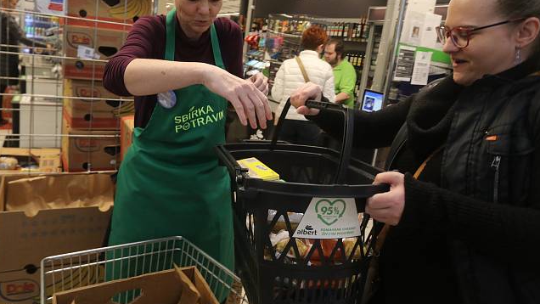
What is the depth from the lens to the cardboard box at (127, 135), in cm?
240.8
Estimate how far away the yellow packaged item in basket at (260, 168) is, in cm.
92.1
